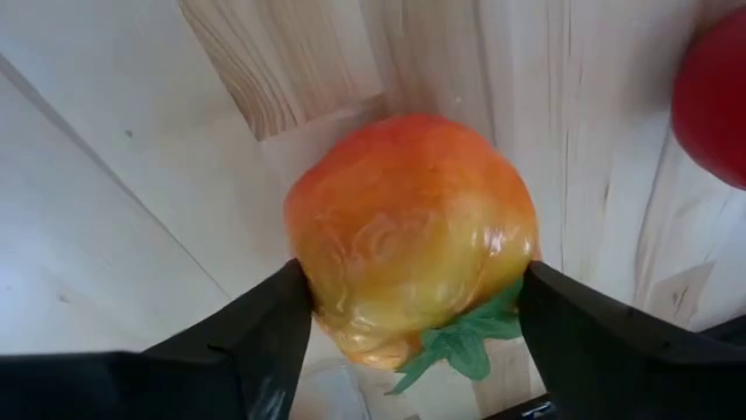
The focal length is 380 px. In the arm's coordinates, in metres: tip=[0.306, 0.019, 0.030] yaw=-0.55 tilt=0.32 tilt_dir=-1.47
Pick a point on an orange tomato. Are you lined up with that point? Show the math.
Orange tomato: pixel (407, 238)
Where the gripper would land: (413, 277)
Gap right in the picture ≈ -0.006 m
Gap up in the picture ≈ 0.023 m
Picture right, in the arm's axes = (cos(yaw), sin(yaw)) = (cos(-0.55), sin(-0.55)) = (0.853, -0.523)
Picture up, in the arm's axes = (-sin(yaw), cos(yaw)) = (0.523, 0.853)
Move = gap right × picture right + gap up × picture up = -0.006 × (0.853, -0.523) + 0.023 × (0.523, 0.853) = (0.007, 0.023) m
Target = tip + move = (0.306, 0.019) + (0.007, 0.023) = (0.313, 0.042) m
Distance to move = √(0.007² + 0.023²) = 0.024 m
Lined up (within 0.02 m)? 0.024 ≥ 0.02, so no
